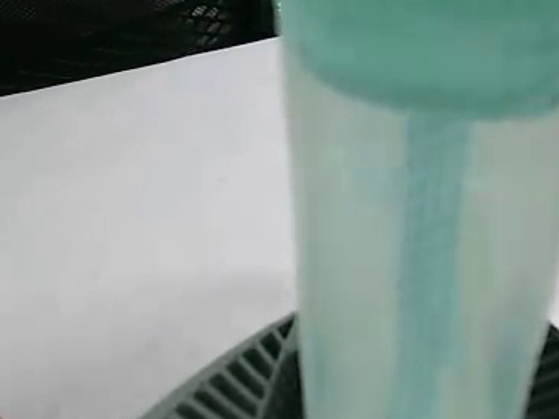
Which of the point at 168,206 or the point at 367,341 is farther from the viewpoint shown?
the point at 168,206

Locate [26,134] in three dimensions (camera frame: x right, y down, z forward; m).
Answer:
(-0.139, -0.042, 0.404)

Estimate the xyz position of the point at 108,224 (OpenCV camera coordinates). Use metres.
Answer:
(-0.080, 0.007, 0.340)

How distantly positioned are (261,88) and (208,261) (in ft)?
0.500

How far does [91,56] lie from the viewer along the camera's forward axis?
68.7cm

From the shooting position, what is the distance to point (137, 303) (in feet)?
0.982

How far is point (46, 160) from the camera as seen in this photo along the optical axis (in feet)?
1.262

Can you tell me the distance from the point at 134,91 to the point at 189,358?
213 mm

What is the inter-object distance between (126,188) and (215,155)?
49 millimetres

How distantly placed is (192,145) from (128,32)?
0.359m

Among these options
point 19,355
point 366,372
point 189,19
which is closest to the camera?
point 366,372

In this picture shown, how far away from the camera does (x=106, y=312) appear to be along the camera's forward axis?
297mm

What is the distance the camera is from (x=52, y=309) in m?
0.301

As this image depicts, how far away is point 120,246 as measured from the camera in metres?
0.328

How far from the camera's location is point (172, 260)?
0.318 m

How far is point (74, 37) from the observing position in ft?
2.254

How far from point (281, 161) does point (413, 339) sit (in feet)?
0.823

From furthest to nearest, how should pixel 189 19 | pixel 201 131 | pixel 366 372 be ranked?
pixel 189 19, pixel 201 131, pixel 366 372

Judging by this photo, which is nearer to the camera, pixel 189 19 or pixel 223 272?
pixel 223 272

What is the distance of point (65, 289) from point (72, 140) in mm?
116

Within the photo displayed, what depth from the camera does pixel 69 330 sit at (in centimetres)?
29.1

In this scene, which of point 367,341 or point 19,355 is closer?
point 367,341

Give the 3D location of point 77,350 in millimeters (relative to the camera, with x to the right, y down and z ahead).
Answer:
(-78, 55, 282)
